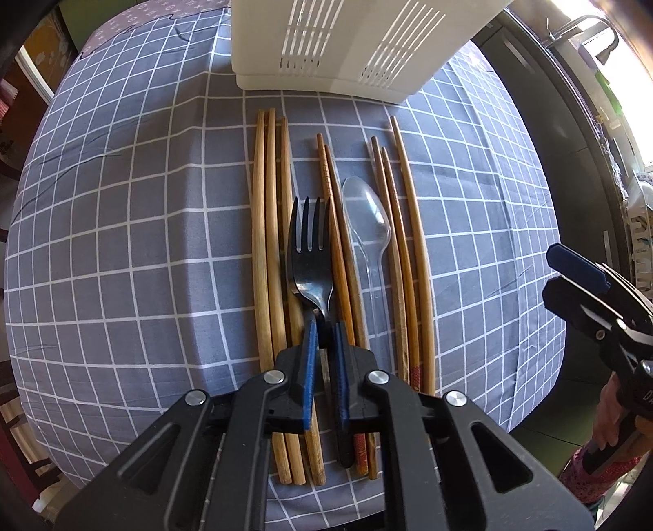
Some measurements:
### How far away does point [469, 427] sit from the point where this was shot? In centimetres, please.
5.0 cm

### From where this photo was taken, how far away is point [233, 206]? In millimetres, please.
129 mm

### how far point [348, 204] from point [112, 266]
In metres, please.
0.147 m

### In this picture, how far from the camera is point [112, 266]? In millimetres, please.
107 mm

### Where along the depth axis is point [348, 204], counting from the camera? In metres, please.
0.146 m

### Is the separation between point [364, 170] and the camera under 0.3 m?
yes

